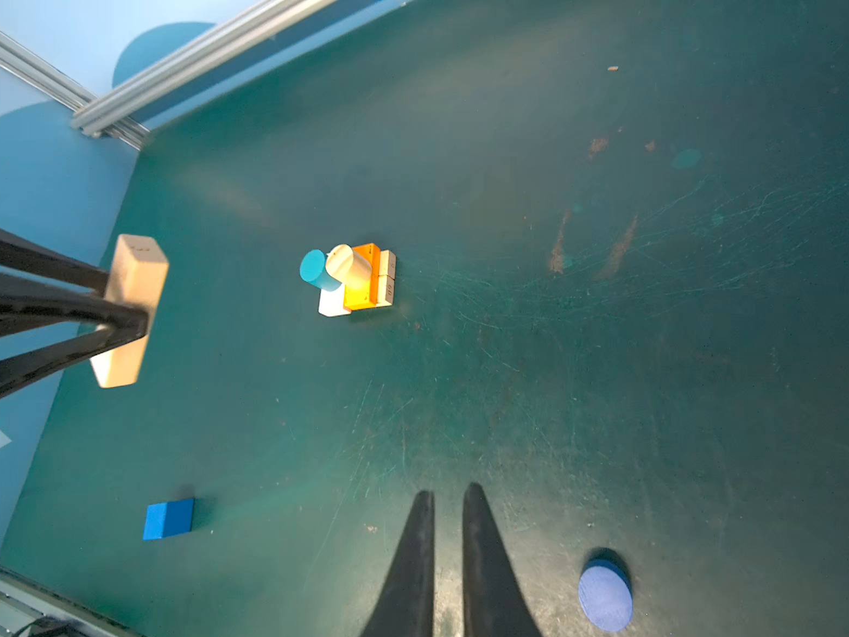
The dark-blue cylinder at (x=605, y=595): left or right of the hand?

Easy: right.

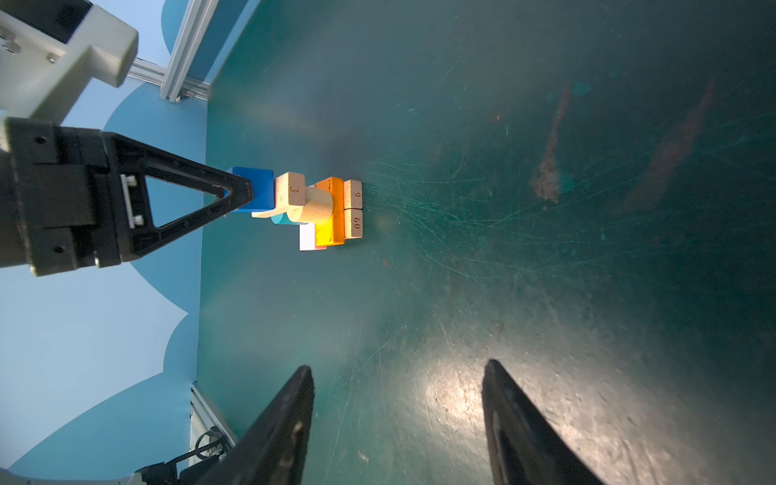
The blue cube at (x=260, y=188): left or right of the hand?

Easy: left.

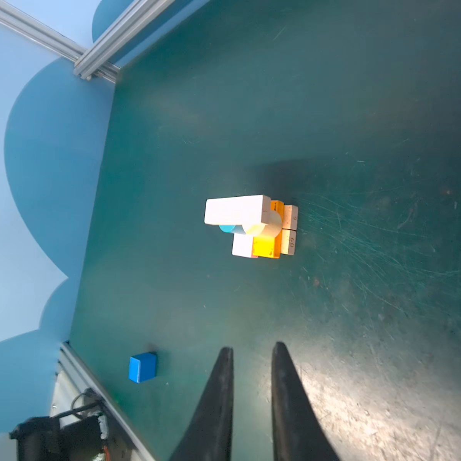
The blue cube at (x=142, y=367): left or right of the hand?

Easy: left.

